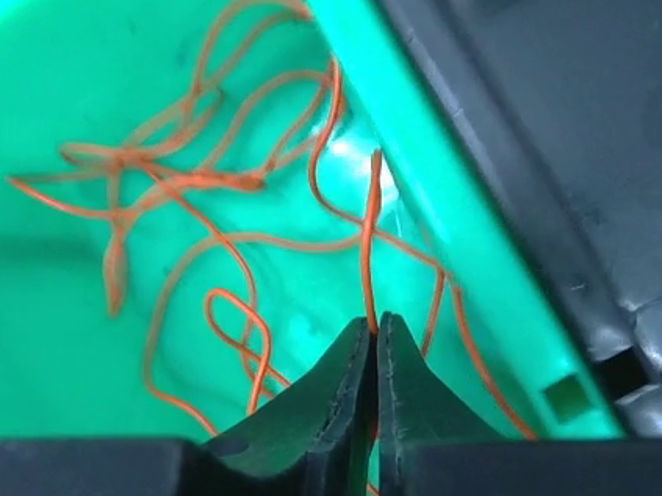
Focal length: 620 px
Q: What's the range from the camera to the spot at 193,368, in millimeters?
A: Approx. 192 mm
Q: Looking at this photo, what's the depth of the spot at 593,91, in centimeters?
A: Approx. 16.4 cm
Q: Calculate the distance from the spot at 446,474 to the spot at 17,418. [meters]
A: Approx. 0.128 m
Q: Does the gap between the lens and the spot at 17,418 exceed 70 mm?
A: Yes
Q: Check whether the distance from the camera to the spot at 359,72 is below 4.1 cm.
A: No
